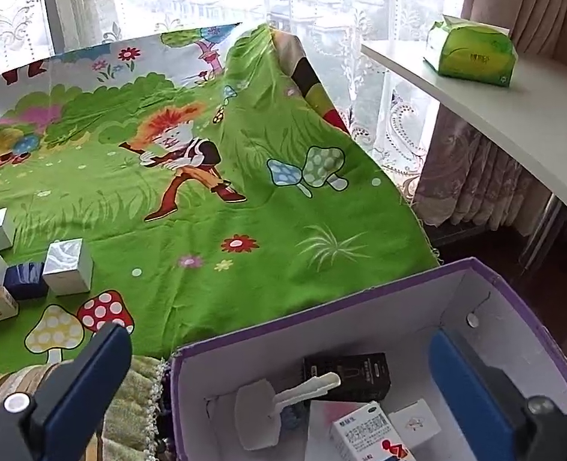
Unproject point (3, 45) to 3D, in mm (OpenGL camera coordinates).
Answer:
(-594, 386, -541)

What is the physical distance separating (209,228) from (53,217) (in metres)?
0.214

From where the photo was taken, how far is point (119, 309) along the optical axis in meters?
0.307

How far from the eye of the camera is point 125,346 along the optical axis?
10.2cm

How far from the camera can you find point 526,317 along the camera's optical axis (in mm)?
287

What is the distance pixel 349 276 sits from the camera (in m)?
0.333

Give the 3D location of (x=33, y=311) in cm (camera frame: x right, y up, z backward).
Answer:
(-24.6, -8.2, -29.8)

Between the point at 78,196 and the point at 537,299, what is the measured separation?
4.594 ft

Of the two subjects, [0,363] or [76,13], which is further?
[76,13]

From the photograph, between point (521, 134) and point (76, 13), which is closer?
point (521, 134)

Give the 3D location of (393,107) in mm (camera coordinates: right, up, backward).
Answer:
(304, 335, -946)

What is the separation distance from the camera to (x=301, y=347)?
0.331 meters

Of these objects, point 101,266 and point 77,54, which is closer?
point 101,266

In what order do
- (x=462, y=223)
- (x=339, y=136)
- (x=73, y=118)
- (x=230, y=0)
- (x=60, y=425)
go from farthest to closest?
(x=462, y=223)
(x=230, y=0)
(x=73, y=118)
(x=339, y=136)
(x=60, y=425)

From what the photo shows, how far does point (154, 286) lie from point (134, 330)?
5.0 centimetres

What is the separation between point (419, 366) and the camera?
1.210 ft

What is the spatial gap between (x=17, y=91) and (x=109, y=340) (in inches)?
28.94

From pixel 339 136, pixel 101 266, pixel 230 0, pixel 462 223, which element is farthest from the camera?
pixel 462 223

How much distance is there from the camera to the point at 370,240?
367mm

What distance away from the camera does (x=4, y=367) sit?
24.9cm

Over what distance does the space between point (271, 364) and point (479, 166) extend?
3.033ft

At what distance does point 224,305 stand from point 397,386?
20.3 centimetres

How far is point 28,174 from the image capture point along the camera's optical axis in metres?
0.490
